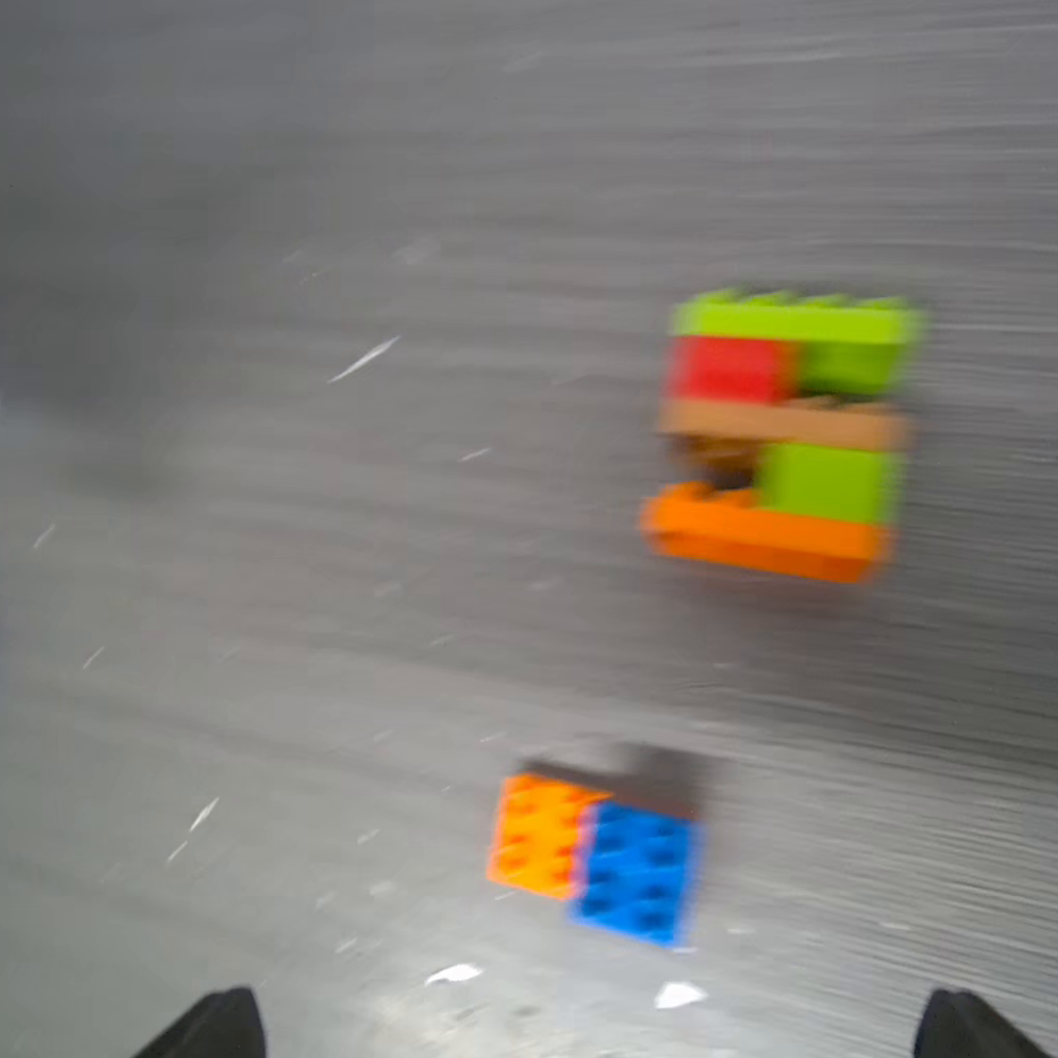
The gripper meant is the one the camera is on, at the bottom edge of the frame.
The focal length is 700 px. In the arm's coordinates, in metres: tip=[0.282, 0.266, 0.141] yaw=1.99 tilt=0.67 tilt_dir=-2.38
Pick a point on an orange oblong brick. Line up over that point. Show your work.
Orange oblong brick: at (539, 818)
Where the gripper would land: (722, 866)
Offset right in the image ≈ -0.056 m
Offset up in the image ≈ 0.013 m
Image right, in the arm's axes = (cos(yaw), sin(yaw)) = (cos(1.99), sin(1.99)) = (-0.407, 0.913)
Image up, in the arm's axes = (-sin(yaw), cos(yaw)) = (-0.913, -0.407)
Move = offset right × image right + offset up × image up = -0.056 × (-0.407, 0.913) + 0.013 × (-0.913, -0.407) = (0.011, -0.056) m
Target = tip + move = (0.282, 0.266) + (0.011, -0.056) = (0.293, 0.210) m
Distance to move = √(0.011² + (-0.056)²) = 0.057 m
Lined up already (within 0.02 m)? 0.057 ≥ 0.02, so no
